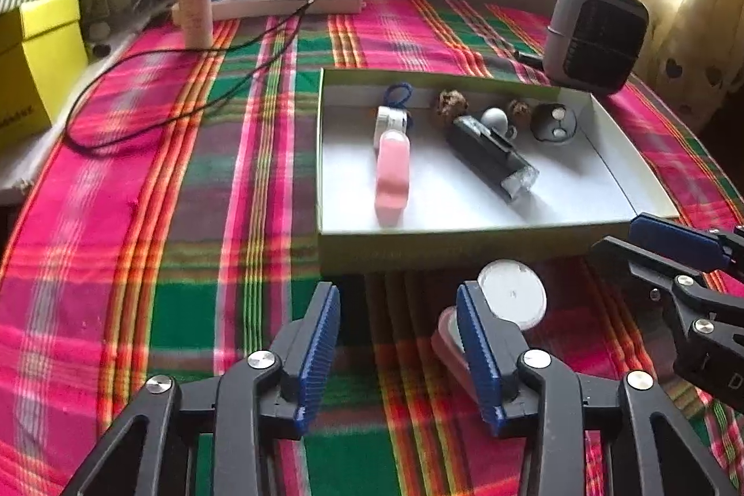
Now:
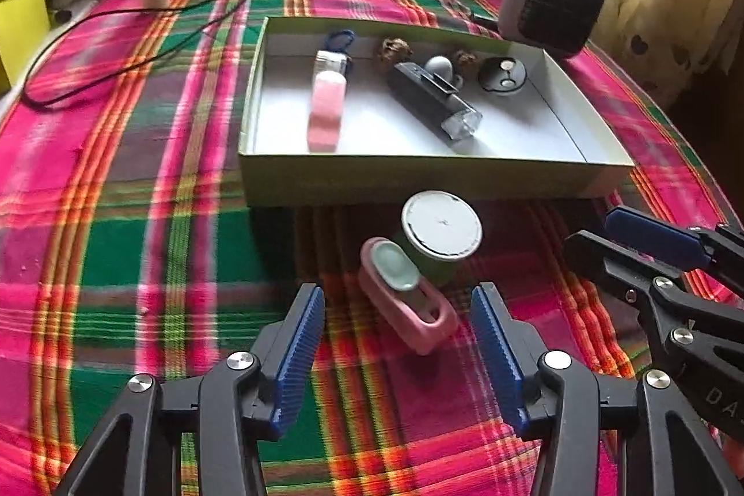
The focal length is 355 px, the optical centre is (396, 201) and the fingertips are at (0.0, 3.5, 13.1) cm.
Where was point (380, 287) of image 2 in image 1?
[454, 353]
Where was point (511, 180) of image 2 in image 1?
[571, 242]
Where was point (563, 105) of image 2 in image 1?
[610, 151]
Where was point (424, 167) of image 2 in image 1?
[494, 238]
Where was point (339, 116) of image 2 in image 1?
[406, 181]
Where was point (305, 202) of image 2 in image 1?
[378, 269]
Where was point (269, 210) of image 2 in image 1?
[341, 277]
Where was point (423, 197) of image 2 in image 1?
[494, 268]
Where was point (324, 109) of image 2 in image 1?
[391, 174]
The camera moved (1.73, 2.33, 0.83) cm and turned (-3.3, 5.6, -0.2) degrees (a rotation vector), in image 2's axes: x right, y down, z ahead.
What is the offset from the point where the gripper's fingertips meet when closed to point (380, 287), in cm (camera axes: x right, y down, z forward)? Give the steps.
In image 1: (454, 353)
Lens distortion: too large to triangulate
Depth ≈ 13.5 cm
Right of the camera = (x - centre x) · depth / focal length = (380 - 396) · 13.5 / 355 = -0.6 cm
Down from the camera = (y - centre y) · depth / focal length = (287 - 201) · 13.5 / 355 = 3.3 cm
From the fingertips = (right, down, depth) - fingertips = (-0.6, 3.3, 13.5) - (0.0, 3.5, 13.1) = (-0.6, -0.2, 0.4) cm
If I closed now, would that point be between the fingertips? yes
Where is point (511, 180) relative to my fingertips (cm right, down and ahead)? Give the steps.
In image 1: (571, 242)
Lens distortion: too large to triangulate
Depth ≈ 18.6 cm
Right of the camera ≈ 6.2 cm
Down from the camera ≈ -1.1 cm
From the fingertips = (right, down, depth) - fingertips = (6.2, -1.1, 18.6) - (0.0, 3.5, 13.1) = (6.2, -4.6, 5.5) cm
If I closed now, would that point be between the fingertips? no
